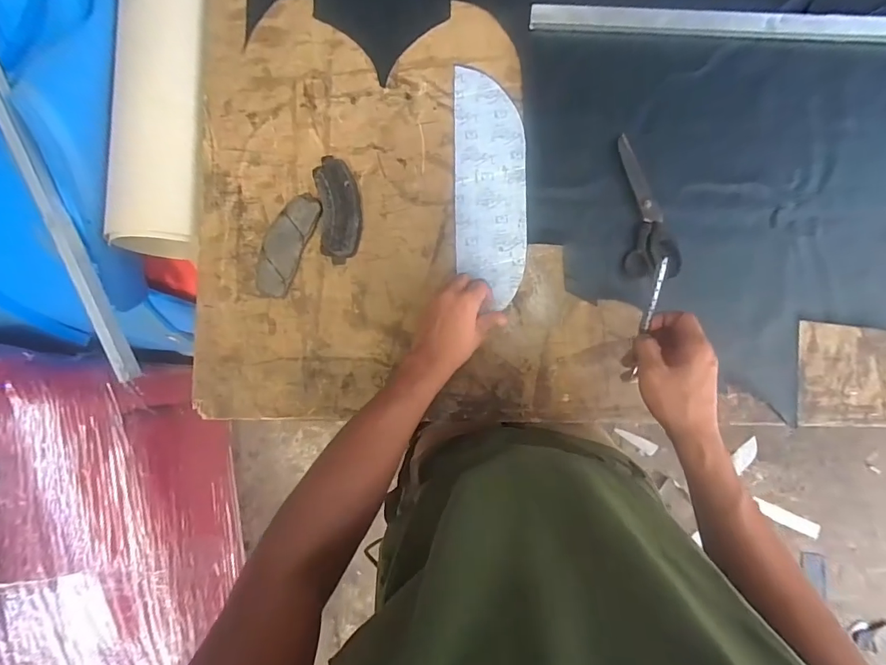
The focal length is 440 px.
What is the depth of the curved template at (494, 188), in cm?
59.3
